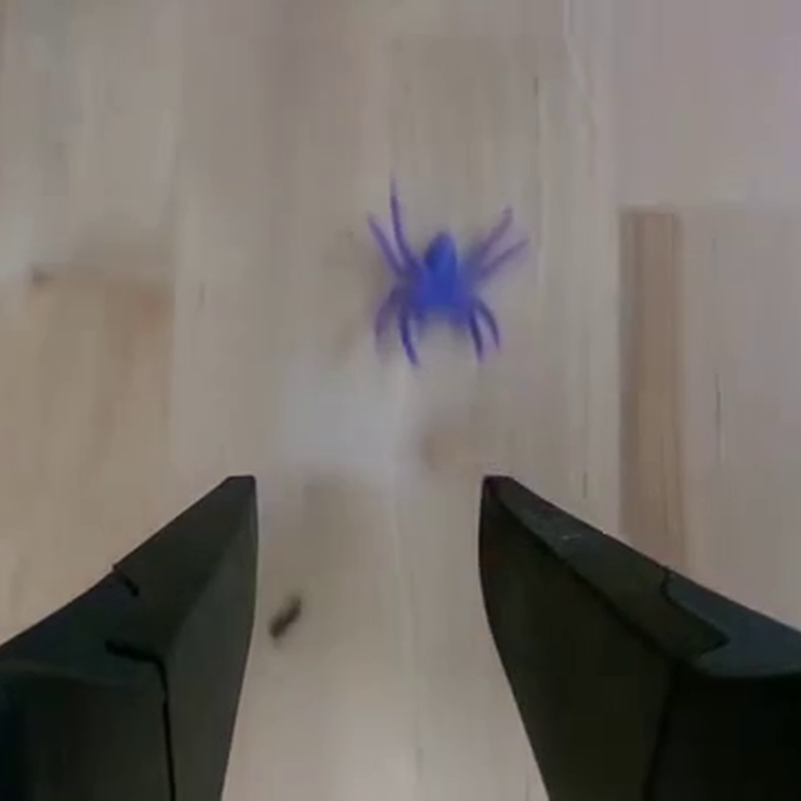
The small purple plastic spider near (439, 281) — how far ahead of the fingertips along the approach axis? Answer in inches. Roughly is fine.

roughly 2 in

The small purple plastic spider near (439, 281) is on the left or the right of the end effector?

right

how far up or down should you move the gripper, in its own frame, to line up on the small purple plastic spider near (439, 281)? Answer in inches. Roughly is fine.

1 in up

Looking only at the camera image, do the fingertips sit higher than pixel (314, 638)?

yes

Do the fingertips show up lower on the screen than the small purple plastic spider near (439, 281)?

yes

